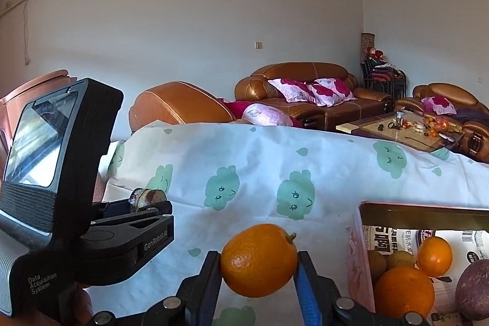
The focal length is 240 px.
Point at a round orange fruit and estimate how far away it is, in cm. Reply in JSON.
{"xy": [260, 257], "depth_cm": 10.4}
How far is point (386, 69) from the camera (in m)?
3.025
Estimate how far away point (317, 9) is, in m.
2.619
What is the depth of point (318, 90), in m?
2.422
